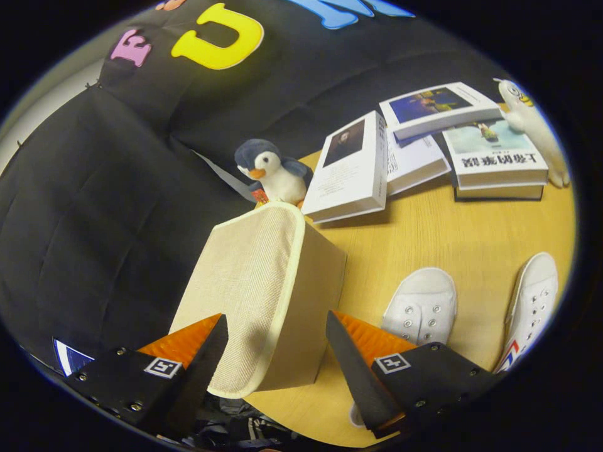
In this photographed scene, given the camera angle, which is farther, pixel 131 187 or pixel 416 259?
pixel 131 187

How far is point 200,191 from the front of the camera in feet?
2.975

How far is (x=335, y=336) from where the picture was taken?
4.87 inches

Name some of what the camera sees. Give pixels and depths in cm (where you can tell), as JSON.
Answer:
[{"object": "beige fabric storage box", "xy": [257, 295]}, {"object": "white plush toy", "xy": [534, 125]}, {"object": "wooden table", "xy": [433, 245], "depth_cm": 24.8}, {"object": "plush penguin", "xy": [270, 171], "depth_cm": 41.9}]

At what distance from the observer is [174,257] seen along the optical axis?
0.779 meters

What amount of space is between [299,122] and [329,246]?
0.501 meters

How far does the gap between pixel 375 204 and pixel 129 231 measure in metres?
0.896

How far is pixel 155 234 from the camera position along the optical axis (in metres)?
0.728

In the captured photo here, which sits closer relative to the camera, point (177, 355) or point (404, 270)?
point (177, 355)

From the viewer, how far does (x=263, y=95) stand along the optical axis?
50.9 cm

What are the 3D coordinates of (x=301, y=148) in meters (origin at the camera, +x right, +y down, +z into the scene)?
(0.007, -0.314, 0.681)

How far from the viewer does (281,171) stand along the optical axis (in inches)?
17.06

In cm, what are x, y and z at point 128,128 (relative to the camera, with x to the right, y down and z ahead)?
(-81.5, -57.2, 62.1)

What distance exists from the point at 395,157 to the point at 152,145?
3.299 ft

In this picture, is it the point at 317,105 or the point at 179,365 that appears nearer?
the point at 179,365

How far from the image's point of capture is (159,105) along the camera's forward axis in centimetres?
58.2

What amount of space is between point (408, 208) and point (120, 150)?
3.594 feet

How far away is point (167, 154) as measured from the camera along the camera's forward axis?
785 mm
